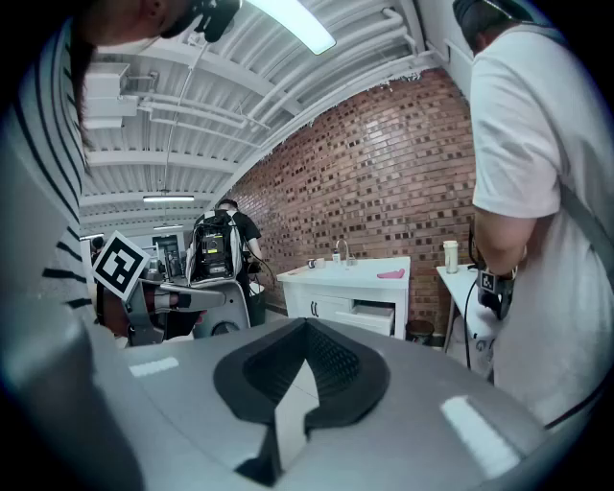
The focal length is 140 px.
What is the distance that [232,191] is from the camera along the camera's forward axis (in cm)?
273.1

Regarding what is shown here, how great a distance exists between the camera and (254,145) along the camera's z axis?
1773mm

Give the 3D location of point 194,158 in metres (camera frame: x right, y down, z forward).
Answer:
(-2.030, -1.557, 1.959)

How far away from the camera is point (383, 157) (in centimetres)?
103.6

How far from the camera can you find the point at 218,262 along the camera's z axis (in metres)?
0.798

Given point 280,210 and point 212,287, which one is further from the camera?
point 280,210

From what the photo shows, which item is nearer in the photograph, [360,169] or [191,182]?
[360,169]

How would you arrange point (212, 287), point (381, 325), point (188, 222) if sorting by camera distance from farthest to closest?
point (188, 222) > point (212, 287) > point (381, 325)

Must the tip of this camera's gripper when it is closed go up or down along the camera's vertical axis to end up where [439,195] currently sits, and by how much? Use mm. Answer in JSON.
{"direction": "up", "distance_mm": 430}

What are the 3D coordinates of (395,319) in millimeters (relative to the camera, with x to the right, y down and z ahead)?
(500, 423, 703)

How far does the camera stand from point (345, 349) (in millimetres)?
67

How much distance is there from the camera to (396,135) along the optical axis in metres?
0.926

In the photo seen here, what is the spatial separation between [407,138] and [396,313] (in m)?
1.302

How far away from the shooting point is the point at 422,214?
0.925 metres

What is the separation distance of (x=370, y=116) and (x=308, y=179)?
900mm

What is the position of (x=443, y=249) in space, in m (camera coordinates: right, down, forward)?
(1.015, 0.029, 0.854)

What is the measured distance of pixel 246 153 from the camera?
2387 mm

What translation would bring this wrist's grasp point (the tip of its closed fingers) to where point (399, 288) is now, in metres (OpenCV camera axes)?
(0.476, 0.164, 0.551)

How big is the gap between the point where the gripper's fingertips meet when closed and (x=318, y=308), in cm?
105.5

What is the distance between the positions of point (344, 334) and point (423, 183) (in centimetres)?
128.6

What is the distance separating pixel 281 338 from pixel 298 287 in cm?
112.6

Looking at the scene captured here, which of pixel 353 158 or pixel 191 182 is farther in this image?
pixel 191 182

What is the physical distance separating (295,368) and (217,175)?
152.58 inches

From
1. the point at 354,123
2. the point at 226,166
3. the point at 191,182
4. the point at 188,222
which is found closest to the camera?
the point at 354,123

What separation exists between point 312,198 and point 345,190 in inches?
15.60

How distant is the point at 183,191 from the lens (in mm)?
3035

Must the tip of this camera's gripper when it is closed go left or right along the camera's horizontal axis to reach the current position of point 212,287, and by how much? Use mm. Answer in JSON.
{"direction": "left", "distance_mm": 507}
